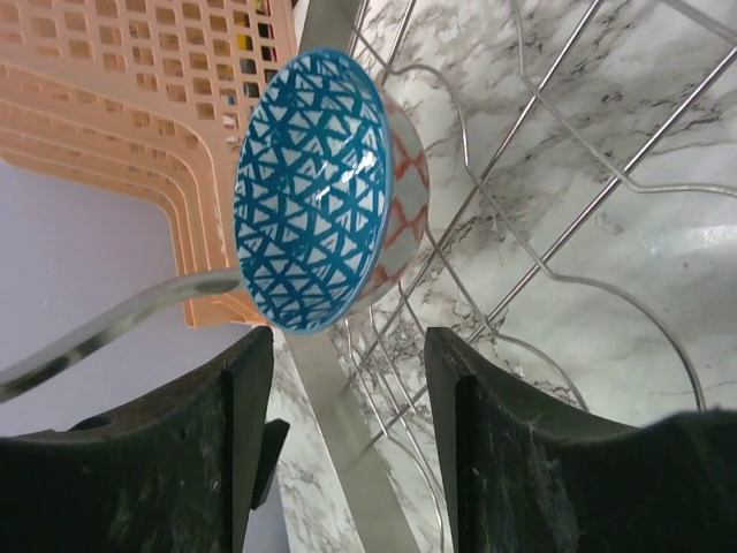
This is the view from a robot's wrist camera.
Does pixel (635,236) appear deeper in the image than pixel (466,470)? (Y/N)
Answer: Y
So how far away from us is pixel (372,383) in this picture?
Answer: About 14.7 inches.
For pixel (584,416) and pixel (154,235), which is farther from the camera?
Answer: That would be pixel (154,235).
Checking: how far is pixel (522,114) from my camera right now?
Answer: The depth is 8.2 inches.
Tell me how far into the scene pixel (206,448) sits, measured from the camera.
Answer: 3.3 inches or so.
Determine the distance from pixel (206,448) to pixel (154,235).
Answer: My estimate is 25.6 inches.
